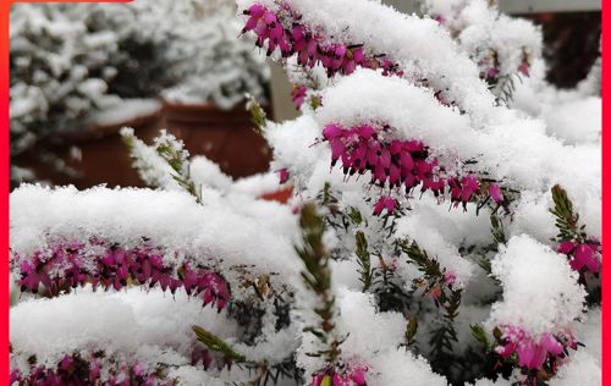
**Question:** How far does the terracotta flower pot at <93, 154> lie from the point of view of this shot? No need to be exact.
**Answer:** Roughly 169 cm from the viewpoint.

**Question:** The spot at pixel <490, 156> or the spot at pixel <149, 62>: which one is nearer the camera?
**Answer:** The spot at pixel <490, 156> sits closer.

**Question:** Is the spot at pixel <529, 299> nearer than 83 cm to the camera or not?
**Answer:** yes

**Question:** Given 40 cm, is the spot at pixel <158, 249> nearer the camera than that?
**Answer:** no

